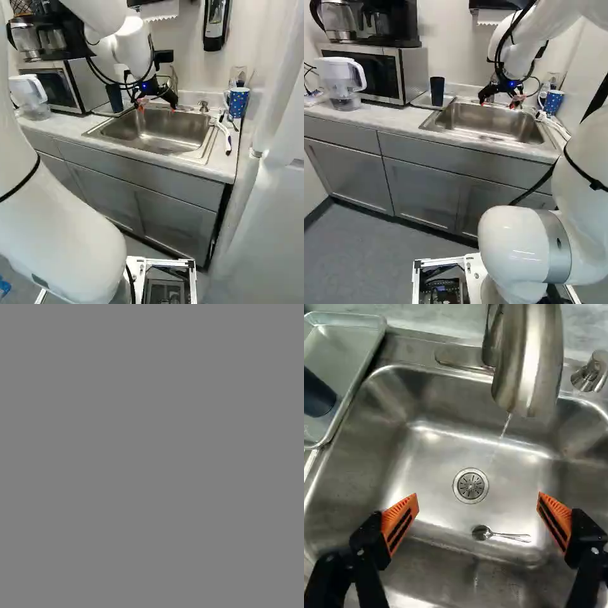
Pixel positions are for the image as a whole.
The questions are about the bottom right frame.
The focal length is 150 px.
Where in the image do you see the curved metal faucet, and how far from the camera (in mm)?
[527, 361], 96 mm

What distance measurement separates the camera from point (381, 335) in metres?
0.364

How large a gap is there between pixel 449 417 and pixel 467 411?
2.77 inches

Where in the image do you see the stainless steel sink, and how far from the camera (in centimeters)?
[363, 462], 39.9 centimeters

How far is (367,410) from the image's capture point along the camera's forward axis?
1.257 feet

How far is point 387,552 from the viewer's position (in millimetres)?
126

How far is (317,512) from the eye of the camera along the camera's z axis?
1.031 feet

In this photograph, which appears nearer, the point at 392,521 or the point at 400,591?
the point at 392,521

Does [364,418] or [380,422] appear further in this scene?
[380,422]

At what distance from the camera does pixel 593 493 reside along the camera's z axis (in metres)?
0.273

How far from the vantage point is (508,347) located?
10.3cm

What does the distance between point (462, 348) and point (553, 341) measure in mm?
301

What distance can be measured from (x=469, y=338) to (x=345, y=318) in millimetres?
309

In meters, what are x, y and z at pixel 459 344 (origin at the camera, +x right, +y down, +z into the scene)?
(0.009, -0.249, 0.348)

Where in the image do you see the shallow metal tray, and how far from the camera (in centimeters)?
(338, 350), 39.6 centimeters

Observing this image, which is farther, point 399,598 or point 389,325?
point 389,325

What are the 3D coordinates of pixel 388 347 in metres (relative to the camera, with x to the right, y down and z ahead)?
(-0.153, -0.249, 0.376)

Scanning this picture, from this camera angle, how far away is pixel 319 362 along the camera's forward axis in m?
0.394

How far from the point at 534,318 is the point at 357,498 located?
45.4cm

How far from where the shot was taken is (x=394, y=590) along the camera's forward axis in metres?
0.249
